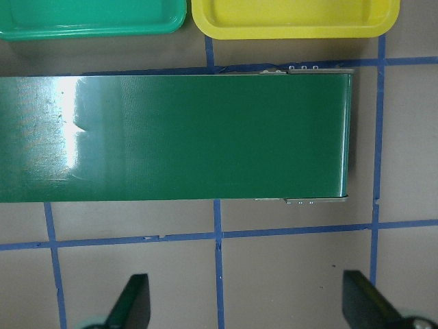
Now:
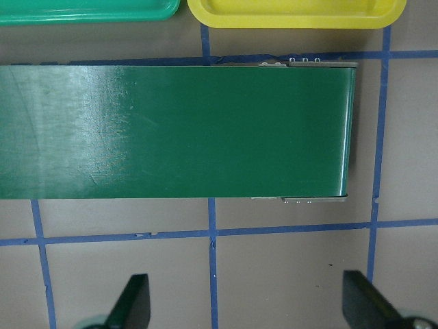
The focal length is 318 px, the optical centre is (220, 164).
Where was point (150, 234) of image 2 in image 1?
[158, 236]
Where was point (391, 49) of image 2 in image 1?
[386, 57]
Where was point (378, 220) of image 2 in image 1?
[379, 221]
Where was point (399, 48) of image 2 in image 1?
[394, 55]
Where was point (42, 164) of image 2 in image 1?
[57, 168]
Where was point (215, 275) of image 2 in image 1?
[221, 277]
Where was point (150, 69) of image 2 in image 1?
[158, 78]
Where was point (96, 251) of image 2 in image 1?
[106, 253]
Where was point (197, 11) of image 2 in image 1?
[202, 24]
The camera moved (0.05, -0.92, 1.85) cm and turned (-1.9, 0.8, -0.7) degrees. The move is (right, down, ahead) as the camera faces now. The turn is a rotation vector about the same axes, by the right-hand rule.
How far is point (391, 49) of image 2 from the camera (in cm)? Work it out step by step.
Match in image 1: (386, 57)
Lens distortion: small
Corrected for the turn = (386, 57) rotated by (1.9, -0.8, 0.7) degrees = (384, 48)
Shift in x = 384 - 391 = -7 px, too small to triangulate
Estimated depth ≈ 41.7 cm
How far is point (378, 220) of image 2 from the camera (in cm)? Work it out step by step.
Match in image 1: (379, 221)
Lens distortion: small
Corrected for the turn = (379, 221) rotated by (1.9, -0.8, 0.7) degrees = (372, 212)
Shift in y = 212 - 220 = -8 px, too small to triangulate
Estimated depth ≈ 46.9 cm
